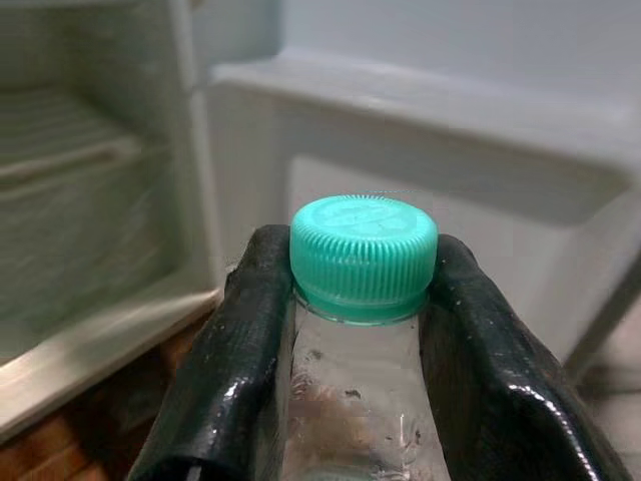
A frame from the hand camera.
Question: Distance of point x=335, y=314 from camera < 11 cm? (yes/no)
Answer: Yes.

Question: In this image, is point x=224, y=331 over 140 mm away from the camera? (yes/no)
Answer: No.

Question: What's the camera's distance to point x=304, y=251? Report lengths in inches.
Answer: The depth is 3.0 in.

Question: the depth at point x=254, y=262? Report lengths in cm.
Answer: 7.9 cm, roughly.

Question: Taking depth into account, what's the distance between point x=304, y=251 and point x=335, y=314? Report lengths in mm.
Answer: Around 13 mm.

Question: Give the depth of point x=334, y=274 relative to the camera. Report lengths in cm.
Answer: Close to 7.3 cm.

